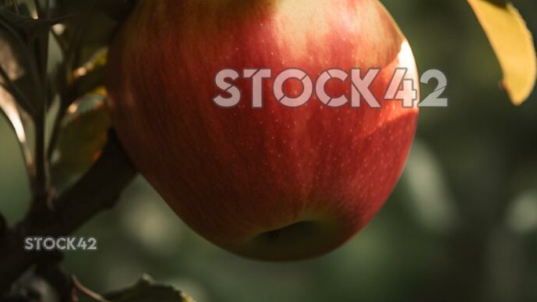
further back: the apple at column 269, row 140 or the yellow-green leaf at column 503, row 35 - The yellow-green leaf.
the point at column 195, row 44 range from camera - 27.7 centimeters.
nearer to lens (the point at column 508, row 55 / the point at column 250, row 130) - The point at column 250, row 130.
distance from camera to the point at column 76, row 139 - 34.2 centimeters.
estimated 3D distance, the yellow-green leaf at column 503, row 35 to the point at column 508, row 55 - 0.8 centimeters.
